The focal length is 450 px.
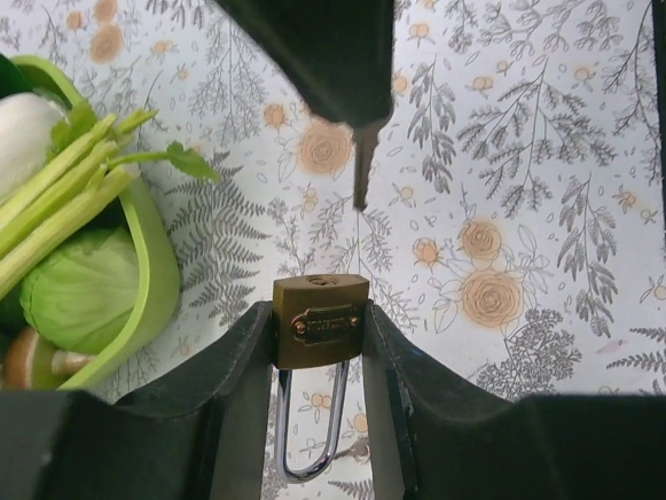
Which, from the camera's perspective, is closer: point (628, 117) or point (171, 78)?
point (628, 117)

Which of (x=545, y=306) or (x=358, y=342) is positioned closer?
(x=358, y=342)

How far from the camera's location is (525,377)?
30.1 cm

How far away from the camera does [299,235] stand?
35.8cm

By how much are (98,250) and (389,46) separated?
272mm

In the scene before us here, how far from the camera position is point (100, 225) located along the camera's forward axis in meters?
0.320

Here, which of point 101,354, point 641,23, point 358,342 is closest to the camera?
point 358,342

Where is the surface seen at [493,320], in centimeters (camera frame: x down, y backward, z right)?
(4.9, -31.2, 11.1)

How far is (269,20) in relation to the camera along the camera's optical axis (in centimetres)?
9.1

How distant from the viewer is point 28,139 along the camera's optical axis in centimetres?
28.9

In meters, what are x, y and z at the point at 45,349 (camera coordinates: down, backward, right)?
(0.076, -0.336, -0.221)

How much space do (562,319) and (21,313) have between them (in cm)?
38.7

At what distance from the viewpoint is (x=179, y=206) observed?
15.43 inches

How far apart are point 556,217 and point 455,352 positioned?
0.117 meters

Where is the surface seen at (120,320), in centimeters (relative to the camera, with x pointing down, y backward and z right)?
(4.9, -30.9, -14.8)

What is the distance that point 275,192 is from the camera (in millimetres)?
370

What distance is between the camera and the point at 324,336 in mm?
132

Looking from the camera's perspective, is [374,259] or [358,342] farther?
[374,259]

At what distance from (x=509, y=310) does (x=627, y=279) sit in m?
0.076

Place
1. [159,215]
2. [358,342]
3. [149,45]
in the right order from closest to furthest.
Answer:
[358,342] → [159,215] → [149,45]

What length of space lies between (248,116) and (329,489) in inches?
11.99

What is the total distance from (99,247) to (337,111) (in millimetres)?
260

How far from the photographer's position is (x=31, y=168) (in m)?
0.296
